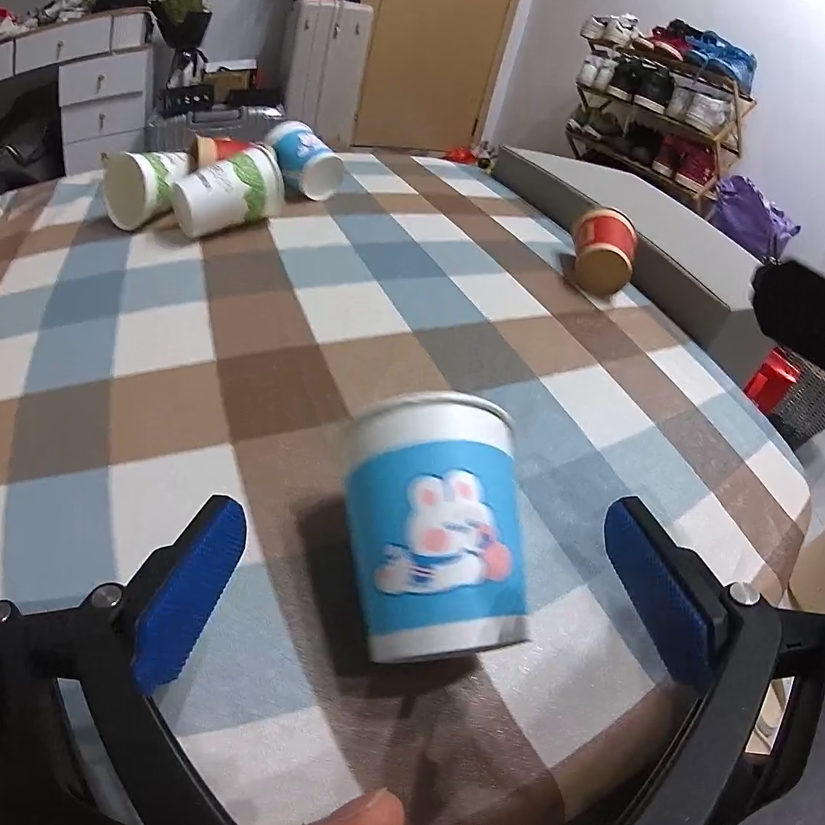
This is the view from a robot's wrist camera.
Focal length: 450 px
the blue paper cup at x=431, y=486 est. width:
0.055 meters
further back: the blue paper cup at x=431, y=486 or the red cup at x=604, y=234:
the red cup
